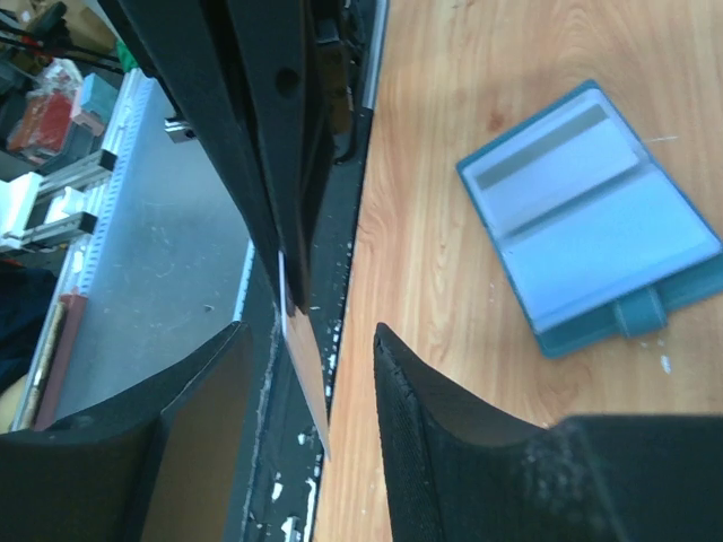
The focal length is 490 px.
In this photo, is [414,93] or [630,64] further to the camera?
[414,93]

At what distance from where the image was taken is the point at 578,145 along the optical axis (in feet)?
1.01

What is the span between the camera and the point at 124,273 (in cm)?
61.6

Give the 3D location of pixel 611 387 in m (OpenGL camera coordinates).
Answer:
(0.133, -0.062, -0.268)

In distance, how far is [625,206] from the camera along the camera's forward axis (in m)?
0.28

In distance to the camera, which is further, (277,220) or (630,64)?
(630,64)

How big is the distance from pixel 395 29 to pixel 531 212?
0.844 ft

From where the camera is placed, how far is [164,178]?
0.64 m

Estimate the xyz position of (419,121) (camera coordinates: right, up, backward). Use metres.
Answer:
(0.048, 0.125, -0.410)

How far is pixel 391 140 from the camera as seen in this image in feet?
1.38

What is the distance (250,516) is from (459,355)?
0.21 m

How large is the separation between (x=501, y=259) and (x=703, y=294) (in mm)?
108

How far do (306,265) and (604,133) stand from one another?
0.22 m

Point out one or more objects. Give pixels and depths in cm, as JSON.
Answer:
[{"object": "card holder", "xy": [593, 232], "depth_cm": 28.6}]

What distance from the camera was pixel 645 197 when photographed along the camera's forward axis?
27.7 cm

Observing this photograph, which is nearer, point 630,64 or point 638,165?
point 638,165

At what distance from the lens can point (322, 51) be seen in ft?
0.55

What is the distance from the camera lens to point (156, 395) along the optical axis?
8.5 centimetres
